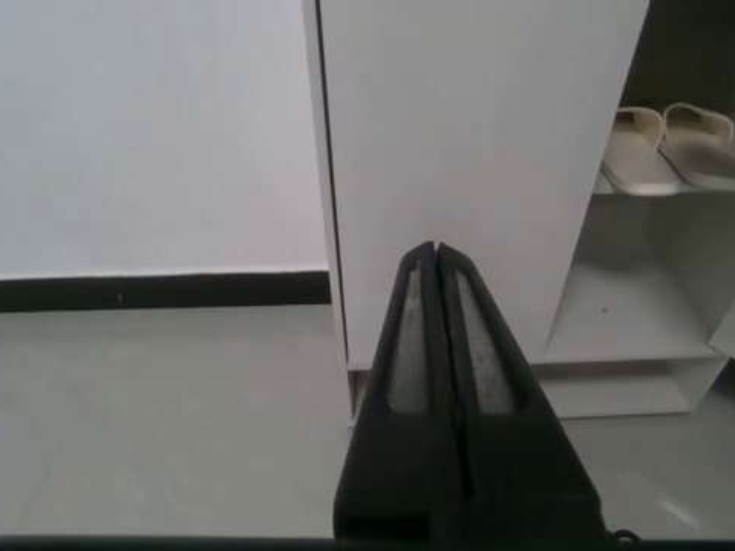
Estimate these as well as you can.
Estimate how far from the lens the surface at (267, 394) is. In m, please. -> 0.713 metres
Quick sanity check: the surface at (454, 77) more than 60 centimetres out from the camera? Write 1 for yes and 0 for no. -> 0
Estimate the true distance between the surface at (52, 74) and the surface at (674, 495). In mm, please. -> 910 millimetres
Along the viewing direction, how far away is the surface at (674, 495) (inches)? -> 23.6 inches
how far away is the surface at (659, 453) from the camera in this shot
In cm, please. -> 63.7 centimetres
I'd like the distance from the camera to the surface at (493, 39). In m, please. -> 0.344 metres
